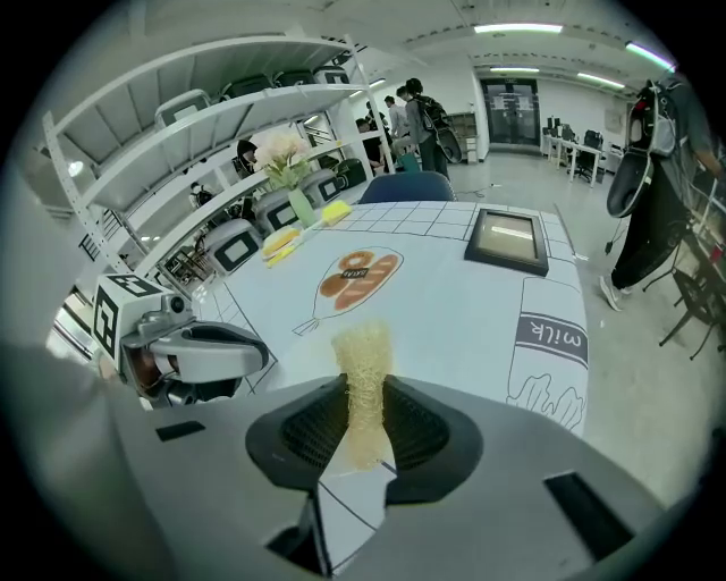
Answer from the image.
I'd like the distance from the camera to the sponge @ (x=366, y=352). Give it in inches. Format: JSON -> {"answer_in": 4.1}
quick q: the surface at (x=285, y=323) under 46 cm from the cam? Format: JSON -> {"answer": true}
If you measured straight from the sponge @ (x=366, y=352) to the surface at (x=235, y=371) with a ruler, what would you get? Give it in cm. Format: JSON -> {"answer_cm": 11.3}
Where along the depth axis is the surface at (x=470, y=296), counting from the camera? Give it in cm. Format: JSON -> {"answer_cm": 18.2}
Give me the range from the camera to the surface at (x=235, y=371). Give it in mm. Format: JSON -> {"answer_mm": 114}
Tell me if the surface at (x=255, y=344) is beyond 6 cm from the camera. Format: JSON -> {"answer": true}
